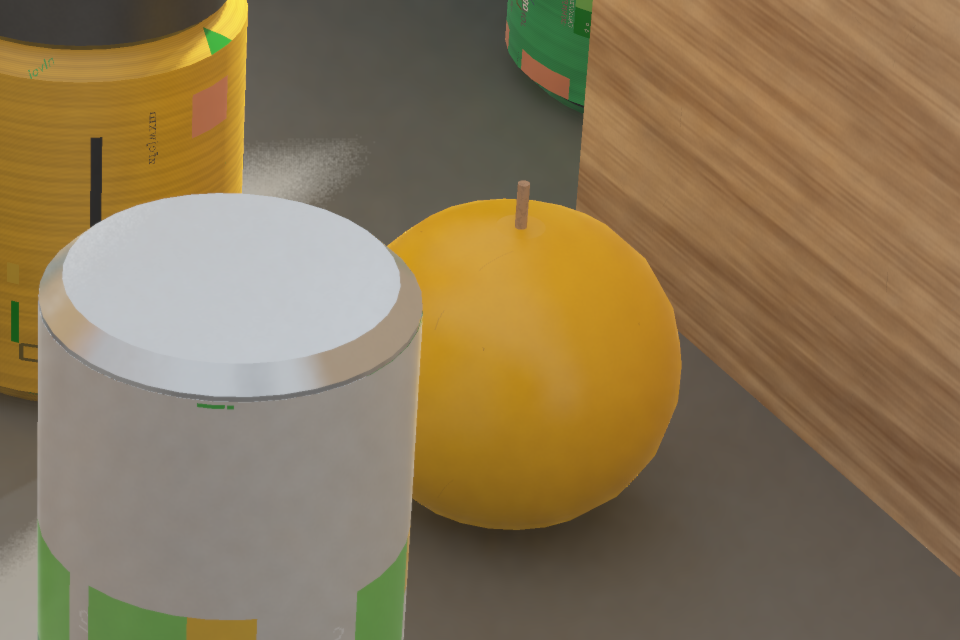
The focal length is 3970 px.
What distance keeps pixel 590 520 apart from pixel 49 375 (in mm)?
197

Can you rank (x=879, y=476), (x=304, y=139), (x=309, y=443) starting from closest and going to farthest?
(x=309, y=443) → (x=879, y=476) → (x=304, y=139)

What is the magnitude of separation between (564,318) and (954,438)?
0.289ft

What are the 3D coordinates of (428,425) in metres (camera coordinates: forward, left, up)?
(0.804, 0.010, -0.021)

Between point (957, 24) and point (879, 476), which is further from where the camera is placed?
point (879, 476)

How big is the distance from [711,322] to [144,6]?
158 millimetres

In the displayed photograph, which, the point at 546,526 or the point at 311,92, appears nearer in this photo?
the point at 546,526

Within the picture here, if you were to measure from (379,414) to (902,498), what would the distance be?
0.205 m

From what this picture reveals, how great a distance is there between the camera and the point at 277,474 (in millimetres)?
664

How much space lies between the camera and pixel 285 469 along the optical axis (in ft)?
2.178

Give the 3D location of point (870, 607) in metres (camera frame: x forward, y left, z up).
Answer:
(0.821, -0.081, -0.059)

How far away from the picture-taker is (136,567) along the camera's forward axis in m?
0.675

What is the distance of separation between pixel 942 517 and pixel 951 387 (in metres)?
0.031

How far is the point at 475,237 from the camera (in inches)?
32.00

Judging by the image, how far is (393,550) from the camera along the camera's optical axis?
2.275ft

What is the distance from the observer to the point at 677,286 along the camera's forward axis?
0.908 metres

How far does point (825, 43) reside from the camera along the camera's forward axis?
833 millimetres

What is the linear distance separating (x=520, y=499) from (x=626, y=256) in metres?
0.055

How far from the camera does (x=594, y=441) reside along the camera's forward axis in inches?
31.71

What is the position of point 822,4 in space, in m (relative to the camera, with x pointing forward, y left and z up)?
(0.831, -0.072, 0.066)

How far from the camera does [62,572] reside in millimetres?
689

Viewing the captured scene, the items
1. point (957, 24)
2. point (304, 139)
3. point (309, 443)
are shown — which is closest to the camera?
point (309, 443)
